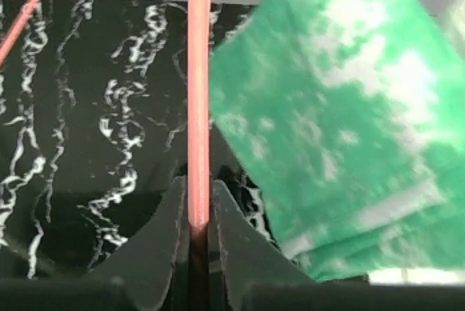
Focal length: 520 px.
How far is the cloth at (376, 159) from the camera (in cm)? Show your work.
Real span ~ 21.7 cm
Endpoints: (260, 4), (458, 269)
Span in pixels = sqrt((458 - 260)**2 + (269 - 4)**2) = 331 px
Depth = focal length * real span / span in pixels = 520 * 21.7 / 331 = 34.1 cm
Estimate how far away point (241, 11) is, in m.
0.725
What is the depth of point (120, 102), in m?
0.648
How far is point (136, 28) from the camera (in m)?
0.695
